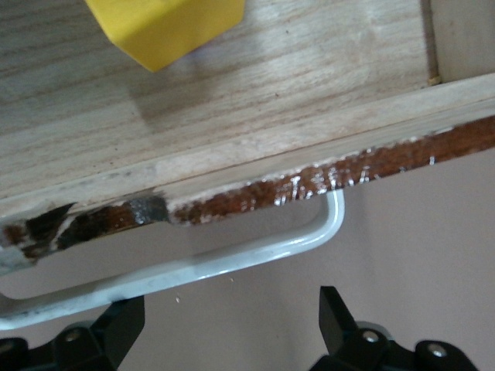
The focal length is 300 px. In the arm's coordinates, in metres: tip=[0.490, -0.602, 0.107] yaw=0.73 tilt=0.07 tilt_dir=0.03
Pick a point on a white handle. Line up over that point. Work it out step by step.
White handle: at (18, 313)
Going straight down, the gripper lands at: (232, 238)
Offset right in the image ≈ -0.098 m
Offset up in the image ≈ 0.010 m (measured in the arm's xy plane; from this camera angle, the point appears below the landing spot)
Image right, in the arm's axes = (cos(yaw), sin(yaw)) = (cos(0.73), sin(0.73)) = (0.745, 0.667)
Image up, in the arm's axes = (-sin(yaw), cos(yaw)) = (-0.667, 0.745)
Move = offset right * image right + offset up * image up = -0.098 * (0.745, 0.667) + 0.010 * (-0.667, 0.745) = (-0.080, -0.058) m
Target = tip + move = (0.490, -0.602) + (-0.080, -0.058) = (0.410, -0.660) m
Length of the move = sqrt((-0.080)^2 + (-0.058)^2) = 0.099 m
Lined up to begin with (within 0.02 m)? 0.099 >= 0.02, so no
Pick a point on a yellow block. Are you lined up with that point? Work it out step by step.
Yellow block: at (157, 31)
Going straight down, the gripper lands at: (232, 238)
Offset right in the image ≈ -0.030 m
Offset up in the image ≈ 0.137 m
Image right, in the arm's axes = (cos(yaw), sin(yaw)) = (cos(0.73), sin(0.73)) = (0.745, 0.667)
Image up, in the arm's axes = (-sin(yaw), cos(yaw)) = (-0.667, 0.745)
Move = offset right * image right + offset up * image up = -0.030 * (0.745, 0.667) + 0.137 * (-0.667, 0.745) = (-0.114, 0.082) m
Target = tip + move = (0.490, -0.602) + (-0.114, 0.082) = (0.376, -0.520) m
Length of the move = sqrt((-0.114)^2 + 0.082^2) = 0.140 m
Lined up (within 0.02 m)? 0.140 >= 0.02, so no
